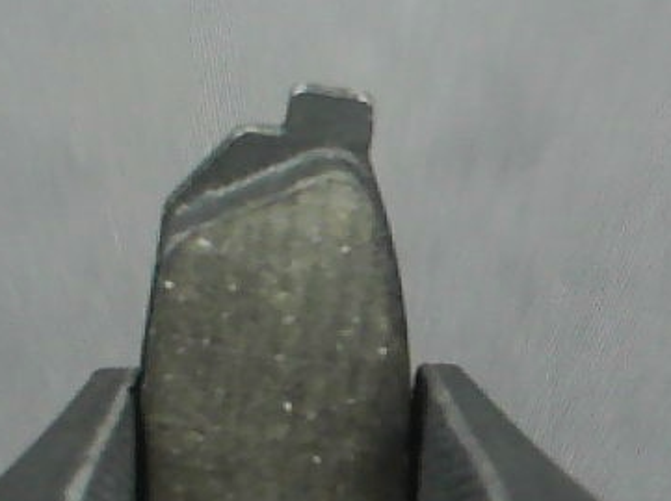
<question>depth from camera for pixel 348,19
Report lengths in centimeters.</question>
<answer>approx. 38.5 centimeters</answer>
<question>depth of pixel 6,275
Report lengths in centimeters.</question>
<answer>approx. 34.3 centimeters</answer>
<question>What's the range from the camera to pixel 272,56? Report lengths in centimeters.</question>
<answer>approx. 37.8 centimeters</answer>
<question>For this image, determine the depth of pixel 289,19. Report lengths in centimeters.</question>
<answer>approx. 38.6 centimeters</answer>
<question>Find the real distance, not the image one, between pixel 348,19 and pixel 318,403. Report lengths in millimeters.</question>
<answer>approx. 293 millimeters</answer>
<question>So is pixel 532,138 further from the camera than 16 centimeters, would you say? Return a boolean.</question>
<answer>true</answer>
